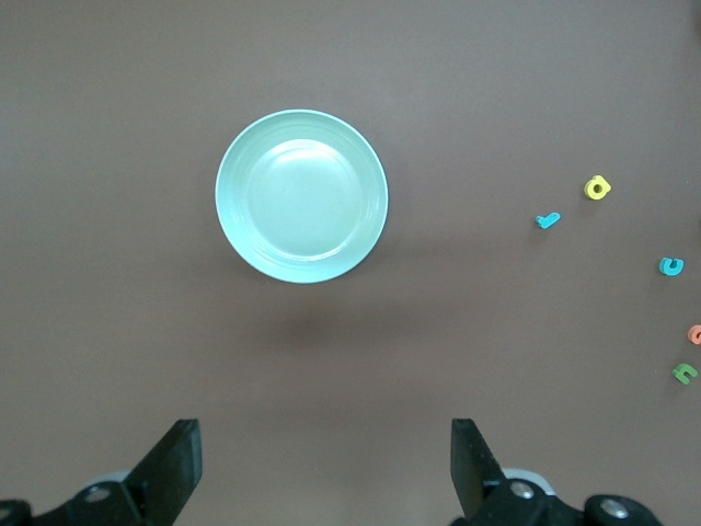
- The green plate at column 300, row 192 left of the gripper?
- Yes.
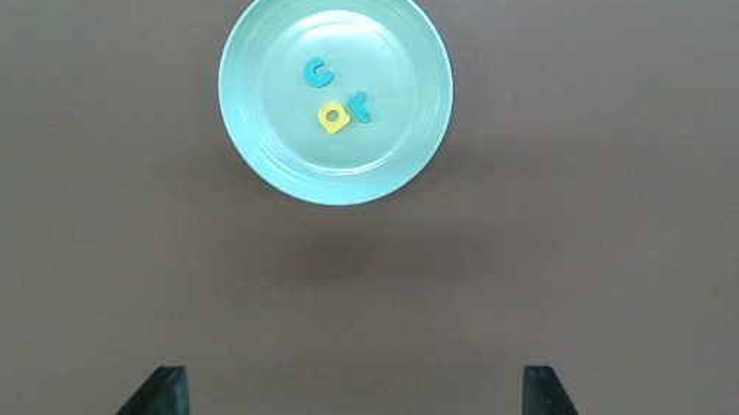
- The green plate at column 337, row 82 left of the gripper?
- Yes.
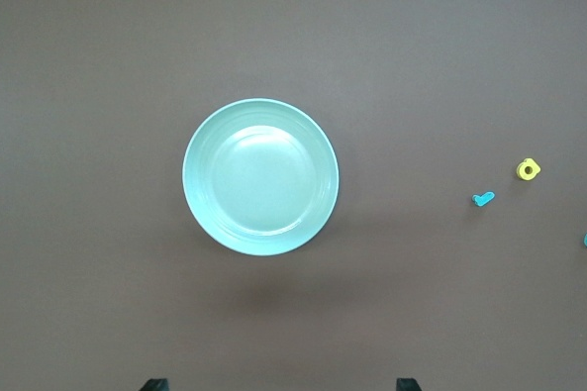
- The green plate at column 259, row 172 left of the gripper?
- Yes.
